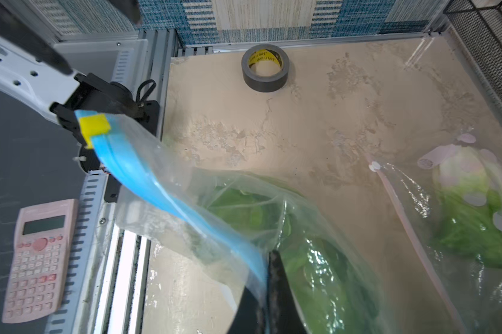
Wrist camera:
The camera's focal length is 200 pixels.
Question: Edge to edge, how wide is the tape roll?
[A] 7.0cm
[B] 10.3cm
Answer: [B] 10.3cm

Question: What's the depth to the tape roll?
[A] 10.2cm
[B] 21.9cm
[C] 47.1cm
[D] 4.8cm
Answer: [C] 47.1cm

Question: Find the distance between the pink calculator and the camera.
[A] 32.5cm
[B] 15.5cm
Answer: [A] 32.5cm

